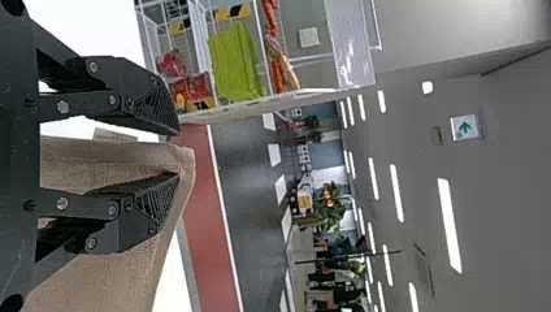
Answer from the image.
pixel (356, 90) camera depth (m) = 2.34
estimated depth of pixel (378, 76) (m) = 2.00
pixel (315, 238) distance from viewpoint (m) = 9.18
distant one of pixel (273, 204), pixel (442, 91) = pixel (273, 204)
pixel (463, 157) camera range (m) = 3.16
